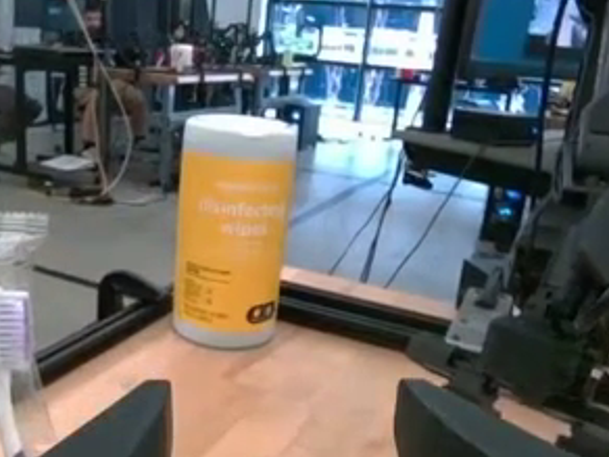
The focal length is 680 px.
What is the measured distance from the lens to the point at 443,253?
13.296 feet

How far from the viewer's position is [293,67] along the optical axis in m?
5.687

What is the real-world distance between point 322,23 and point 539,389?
5.694 metres

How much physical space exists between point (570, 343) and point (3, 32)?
4.981 m

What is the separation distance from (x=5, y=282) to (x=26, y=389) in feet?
0.155

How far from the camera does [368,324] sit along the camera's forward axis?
712 mm

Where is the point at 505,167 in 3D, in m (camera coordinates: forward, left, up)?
(1.207, -0.334, 0.099)

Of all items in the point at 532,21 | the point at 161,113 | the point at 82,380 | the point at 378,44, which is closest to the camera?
the point at 82,380

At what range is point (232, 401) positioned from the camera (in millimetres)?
554

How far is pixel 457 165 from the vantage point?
4.139 ft

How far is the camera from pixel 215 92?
17.725 feet

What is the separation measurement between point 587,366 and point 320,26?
5655 mm

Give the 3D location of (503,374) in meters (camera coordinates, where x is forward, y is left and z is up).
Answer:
(0.434, -0.123, -0.092)

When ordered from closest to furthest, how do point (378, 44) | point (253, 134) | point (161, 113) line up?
point (253, 134) < point (161, 113) < point (378, 44)

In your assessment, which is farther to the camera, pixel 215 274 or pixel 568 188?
pixel 215 274

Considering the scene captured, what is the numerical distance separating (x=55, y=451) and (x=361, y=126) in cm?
580.7

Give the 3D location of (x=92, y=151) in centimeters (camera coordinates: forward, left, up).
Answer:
(508.7, 163.2, 59.2)

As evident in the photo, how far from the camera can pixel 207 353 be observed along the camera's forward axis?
2.086ft

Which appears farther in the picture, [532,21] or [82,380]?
[532,21]

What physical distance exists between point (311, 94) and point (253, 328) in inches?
209.82

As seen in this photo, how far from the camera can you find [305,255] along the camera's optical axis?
376.2cm

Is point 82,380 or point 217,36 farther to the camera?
point 217,36

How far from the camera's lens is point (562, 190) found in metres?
0.486
